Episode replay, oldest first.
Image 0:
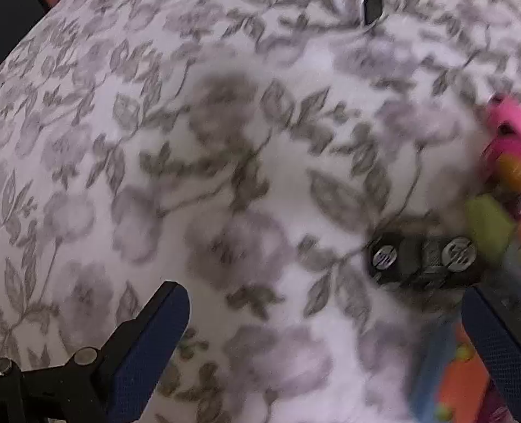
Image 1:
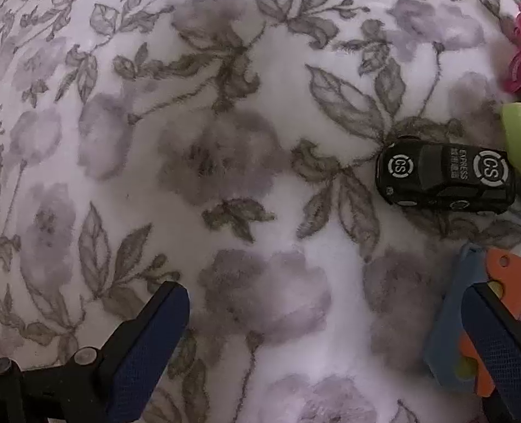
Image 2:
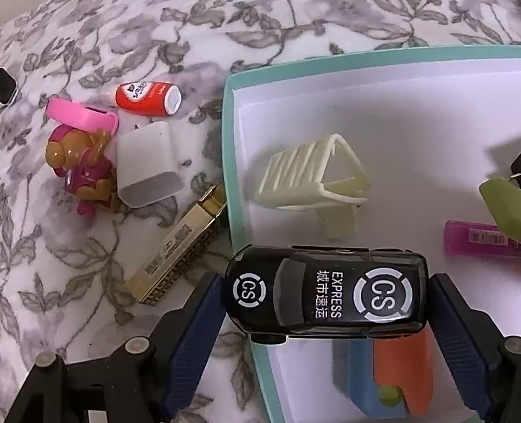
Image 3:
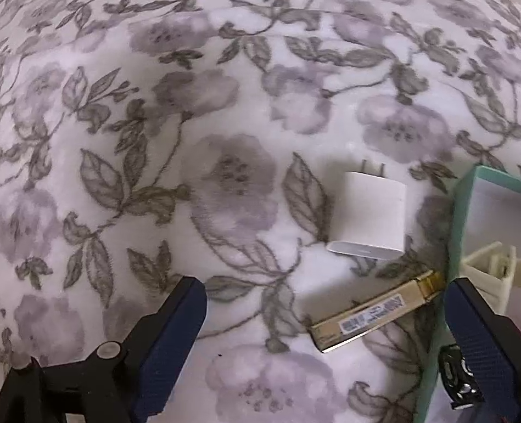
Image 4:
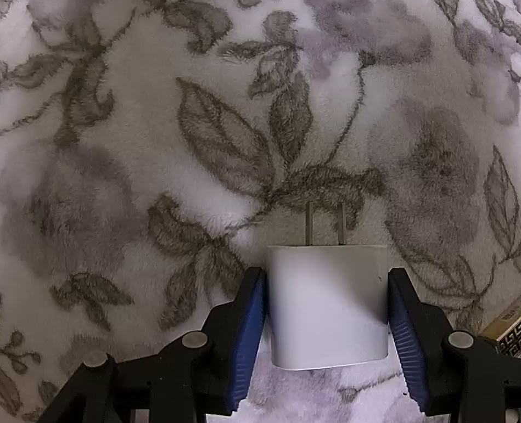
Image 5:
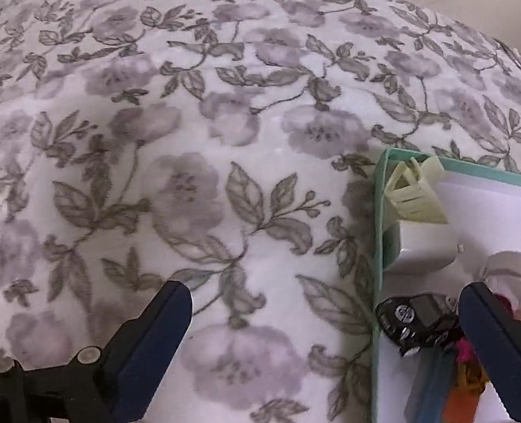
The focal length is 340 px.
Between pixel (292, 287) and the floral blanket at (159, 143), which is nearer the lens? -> Pixel (292, 287).
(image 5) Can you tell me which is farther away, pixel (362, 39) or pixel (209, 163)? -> Pixel (362, 39).
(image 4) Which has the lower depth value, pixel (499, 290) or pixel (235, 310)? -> Pixel (235, 310).
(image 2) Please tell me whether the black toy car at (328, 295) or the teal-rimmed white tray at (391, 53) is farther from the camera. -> The teal-rimmed white tray.
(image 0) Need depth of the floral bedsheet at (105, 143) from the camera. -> Approximately 28.2 cm.
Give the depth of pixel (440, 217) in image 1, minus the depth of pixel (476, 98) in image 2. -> -5.5 cm.
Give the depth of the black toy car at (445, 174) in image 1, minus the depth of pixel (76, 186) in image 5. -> -11.7 cm.
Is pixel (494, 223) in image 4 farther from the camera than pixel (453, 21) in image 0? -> No.
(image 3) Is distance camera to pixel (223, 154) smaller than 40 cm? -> Yes.
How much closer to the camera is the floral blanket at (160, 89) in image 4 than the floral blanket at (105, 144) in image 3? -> 9.8 cm.
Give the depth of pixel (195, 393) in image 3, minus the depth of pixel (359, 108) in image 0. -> -7.0 cm.
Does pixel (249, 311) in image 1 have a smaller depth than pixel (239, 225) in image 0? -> Yes.
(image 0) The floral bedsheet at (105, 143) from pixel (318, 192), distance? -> Approximately 19.6 cm.
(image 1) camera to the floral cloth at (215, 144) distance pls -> Approximately 18.1 cm.
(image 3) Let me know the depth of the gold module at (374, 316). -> Approximately 16.6 cm.
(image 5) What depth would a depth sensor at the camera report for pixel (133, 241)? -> Approximately 23.3 cm.
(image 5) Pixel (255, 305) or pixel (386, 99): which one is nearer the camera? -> Pixel (255, 305).
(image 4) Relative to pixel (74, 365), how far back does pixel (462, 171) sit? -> Approximately 2.2 cm.
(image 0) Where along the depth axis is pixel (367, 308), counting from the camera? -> Approximately 19.1 cm.
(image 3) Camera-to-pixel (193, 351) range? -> Approximately 18.2 cm.
